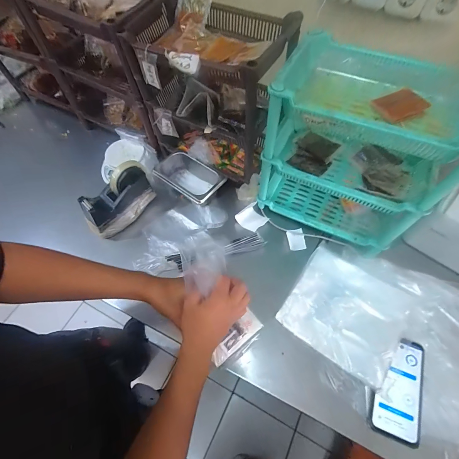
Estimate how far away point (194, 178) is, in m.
0.645
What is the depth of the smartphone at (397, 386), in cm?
45.2
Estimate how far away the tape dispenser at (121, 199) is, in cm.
60.5
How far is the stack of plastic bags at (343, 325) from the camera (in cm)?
51.3
